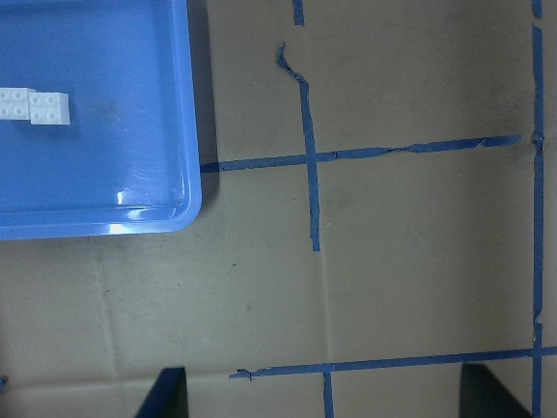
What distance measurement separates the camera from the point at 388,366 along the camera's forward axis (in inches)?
20.12

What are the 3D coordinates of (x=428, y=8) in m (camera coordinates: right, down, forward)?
(0.150, -0.201, 0.448)

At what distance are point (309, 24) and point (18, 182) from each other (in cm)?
35.5

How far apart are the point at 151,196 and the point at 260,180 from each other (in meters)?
0.120

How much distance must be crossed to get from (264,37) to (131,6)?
0.455ft

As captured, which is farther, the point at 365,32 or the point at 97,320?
the point at 97,320

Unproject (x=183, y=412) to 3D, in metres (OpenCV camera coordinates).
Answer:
(-0.030, 0.065, 0.142)

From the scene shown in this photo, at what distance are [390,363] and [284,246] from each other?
0.183 meters

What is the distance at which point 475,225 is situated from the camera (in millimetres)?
481

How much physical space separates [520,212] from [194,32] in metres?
0.393

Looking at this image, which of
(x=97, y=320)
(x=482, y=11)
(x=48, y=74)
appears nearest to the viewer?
(x=482, y=11)

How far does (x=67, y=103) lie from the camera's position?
475 mm

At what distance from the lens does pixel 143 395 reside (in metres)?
0.531

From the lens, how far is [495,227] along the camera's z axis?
0.481 m

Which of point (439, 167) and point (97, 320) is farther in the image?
point (97, 320)

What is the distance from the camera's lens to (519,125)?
0.463 m

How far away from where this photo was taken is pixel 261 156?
0.480 m

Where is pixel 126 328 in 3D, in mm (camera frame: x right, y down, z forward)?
(-174, 138, 518)

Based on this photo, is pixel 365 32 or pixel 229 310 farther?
pixel 229 310

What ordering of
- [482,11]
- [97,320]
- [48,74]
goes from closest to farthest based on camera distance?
[482,11] → [48,74] → [97,320]

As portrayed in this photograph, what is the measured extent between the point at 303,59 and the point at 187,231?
221mm

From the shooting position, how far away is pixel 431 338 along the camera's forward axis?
0.504 metres

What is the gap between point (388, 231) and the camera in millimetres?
486
